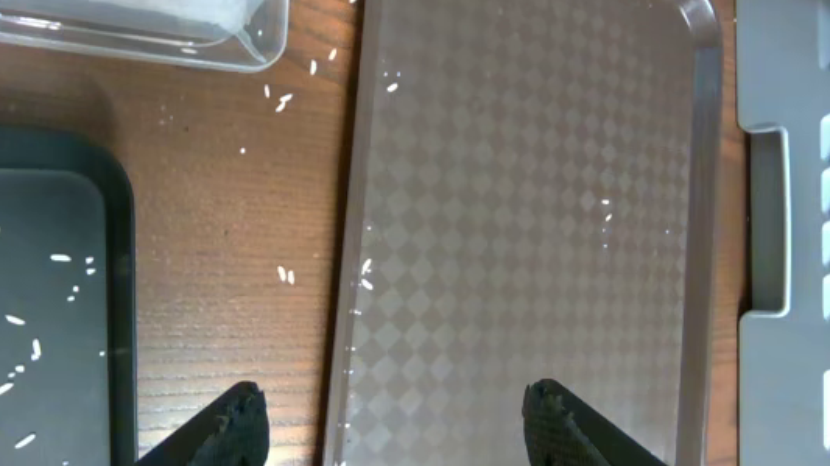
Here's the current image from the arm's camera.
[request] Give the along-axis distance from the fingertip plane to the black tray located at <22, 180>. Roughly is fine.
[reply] 11 centimetres or so.
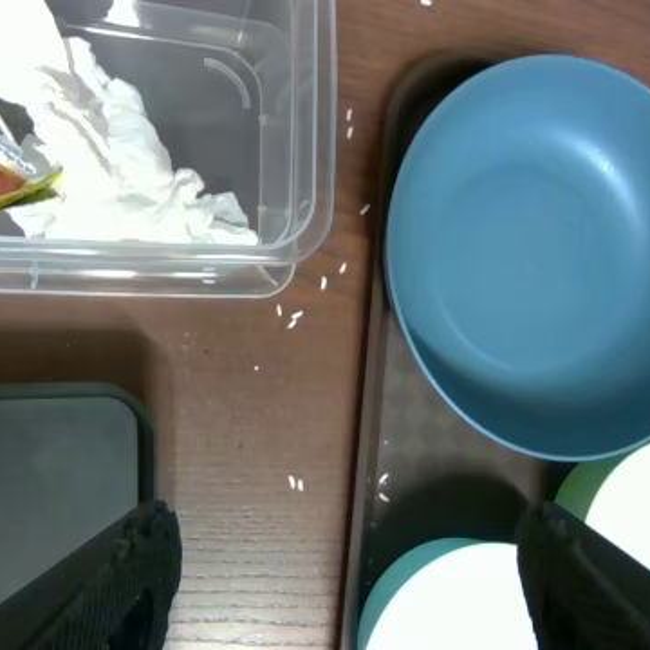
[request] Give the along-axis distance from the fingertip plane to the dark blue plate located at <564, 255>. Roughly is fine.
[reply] 25 centimetres or so.
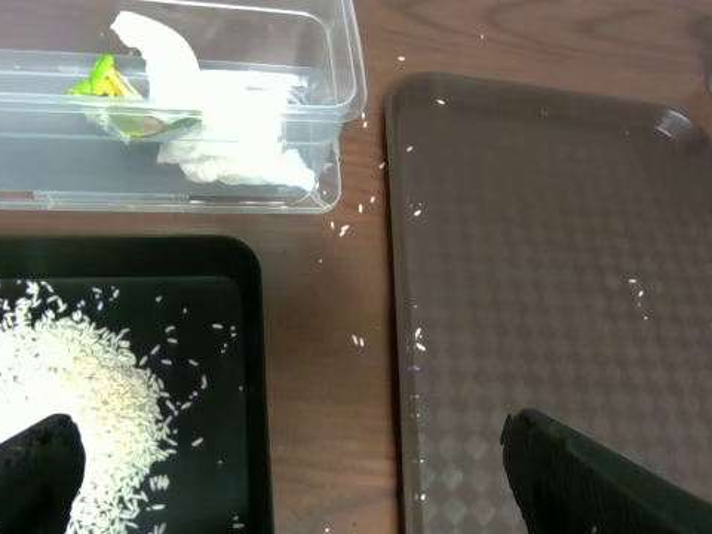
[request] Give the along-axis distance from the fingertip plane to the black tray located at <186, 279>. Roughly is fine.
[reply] 21 centimetres or so.
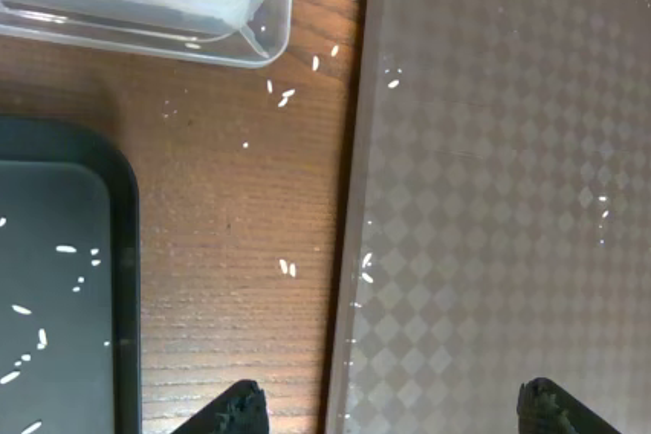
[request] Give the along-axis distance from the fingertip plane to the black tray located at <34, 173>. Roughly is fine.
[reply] 11 centimetres or so.
